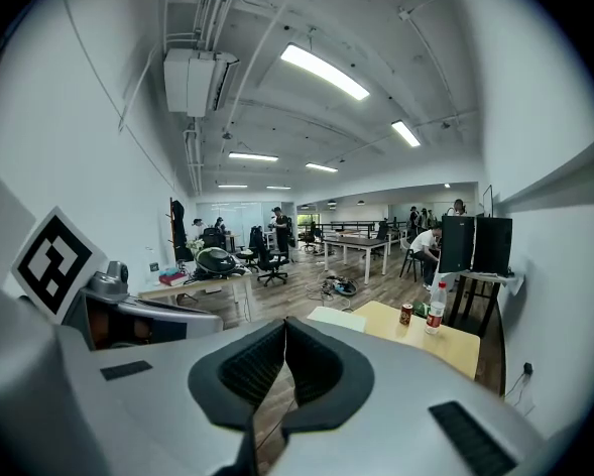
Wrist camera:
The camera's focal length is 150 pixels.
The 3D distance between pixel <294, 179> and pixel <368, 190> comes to 10 feet.
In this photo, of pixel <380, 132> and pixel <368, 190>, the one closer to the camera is pixel <380, 132>.
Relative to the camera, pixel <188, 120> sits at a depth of 8 feet.
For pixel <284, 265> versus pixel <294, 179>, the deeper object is pixel <294, 179>.
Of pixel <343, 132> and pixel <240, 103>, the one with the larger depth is pixel <343, 132>.
